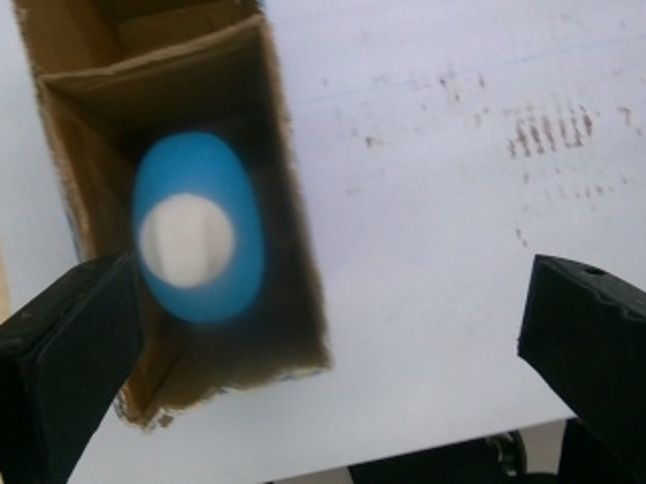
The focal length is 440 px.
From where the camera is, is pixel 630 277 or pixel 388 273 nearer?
pixel 388 273

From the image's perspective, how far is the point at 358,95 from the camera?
350 millimetres

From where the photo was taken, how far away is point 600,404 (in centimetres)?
7.9

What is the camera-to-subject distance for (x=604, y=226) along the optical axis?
1.247 ft

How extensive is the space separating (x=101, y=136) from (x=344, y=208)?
0.190m

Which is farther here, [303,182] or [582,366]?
[303,182]

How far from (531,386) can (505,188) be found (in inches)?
6.58

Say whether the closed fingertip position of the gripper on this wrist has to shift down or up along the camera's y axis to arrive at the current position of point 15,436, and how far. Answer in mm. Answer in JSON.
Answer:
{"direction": "down", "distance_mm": 21}

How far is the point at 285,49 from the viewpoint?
0.342 m

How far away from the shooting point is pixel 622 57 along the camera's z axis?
0.375 m

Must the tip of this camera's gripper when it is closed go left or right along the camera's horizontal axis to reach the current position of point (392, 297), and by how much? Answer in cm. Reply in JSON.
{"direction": "right", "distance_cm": 5.5}

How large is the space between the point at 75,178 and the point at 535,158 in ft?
1.117

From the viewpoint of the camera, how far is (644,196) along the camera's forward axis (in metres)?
0.383

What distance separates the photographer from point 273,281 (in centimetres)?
34.1

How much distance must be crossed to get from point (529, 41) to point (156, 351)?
1.196ft

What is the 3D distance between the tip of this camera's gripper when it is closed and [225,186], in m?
0.073

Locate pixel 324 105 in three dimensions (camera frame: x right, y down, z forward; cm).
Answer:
(0.0, -10.8, 34.7)

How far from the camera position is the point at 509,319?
1.230 ft

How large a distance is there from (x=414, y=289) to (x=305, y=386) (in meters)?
0.119

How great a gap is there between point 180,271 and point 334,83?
0.248m

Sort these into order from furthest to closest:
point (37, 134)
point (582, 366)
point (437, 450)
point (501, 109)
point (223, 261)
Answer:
point (437, 450), point (501, 109), point (37, 134), point (223, 261), point (582, 366)

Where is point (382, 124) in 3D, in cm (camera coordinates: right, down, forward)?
(4.7, -9.4, 35.4)

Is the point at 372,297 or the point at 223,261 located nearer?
the point at 223,261

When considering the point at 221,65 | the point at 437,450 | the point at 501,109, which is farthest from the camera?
the point at 437,450

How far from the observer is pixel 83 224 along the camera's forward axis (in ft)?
0.580

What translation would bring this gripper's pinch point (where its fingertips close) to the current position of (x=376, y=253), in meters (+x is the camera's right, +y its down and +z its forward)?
(0.042, 0.002, 0.245)

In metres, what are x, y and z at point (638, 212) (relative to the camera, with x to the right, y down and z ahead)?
(0.260, -0.024, 0.383)
